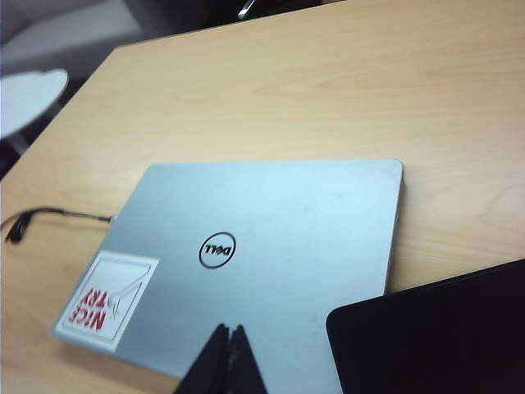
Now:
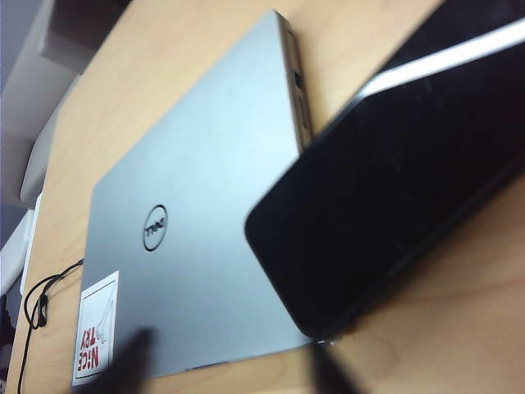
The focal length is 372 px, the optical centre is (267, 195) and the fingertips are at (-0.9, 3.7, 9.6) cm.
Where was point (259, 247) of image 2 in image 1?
[335, 340]
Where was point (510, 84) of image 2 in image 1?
out of view
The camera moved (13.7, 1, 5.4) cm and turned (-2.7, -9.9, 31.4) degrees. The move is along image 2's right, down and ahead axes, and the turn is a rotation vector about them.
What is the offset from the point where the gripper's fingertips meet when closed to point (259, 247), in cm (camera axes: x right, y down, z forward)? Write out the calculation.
Same point in image 1: (335, 340)
Lens distortion: small
Without the rotation = (335, 340) rotated by (2.7, 9.9, -31.4) degrees = (465, 253)
Parallax in x = 465 - 259 = 206 px
Pixels from centre = 465 - 267 = 198 px
Depth = (focal length × move right - pixels from centre × move ahead) / parallax = (372 × 13.7 - 198 × 5.4) / 206 = (5096.4 - 1069.2) / 206 = 4027.2 / 206 = 19.5 cm
Right of the camera = (x - centre x) × depth / focal length = (259 - 267) × 19.5 / 372 = -0.4 cm
Down from the camera = (y - centre y) × depth / focal length = (247 - 195) × 19.5 / 372 = 2.7 cm
Offset = (right, down, depth) - fingertips = (-0.4, 2.7, 19.5) - (-0.9, 3.7, 9.6) = (0.5, -1.0, 9.9) cm
Between the fingers? no
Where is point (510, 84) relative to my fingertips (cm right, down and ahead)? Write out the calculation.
Same point in image 1: out of view, so can't triangulate
Depth ≈ 14.4 cm
Right of the camera = (x - centre x) × depth / focal length = (510 - 267) × 14.4 / 372 = 9.4 cm
Down from the camera = (y - centre y) × depth / focal length = (84 - 195) × 14.4 / 372 = -4.3 cm
Offset = (right, down, depth) - fingertips = (9.4, -4.3, 14.4) - (-0.9, 3.7, 9.6) = (10.3, -8.0, 4.8) cm
Between the fingers? no
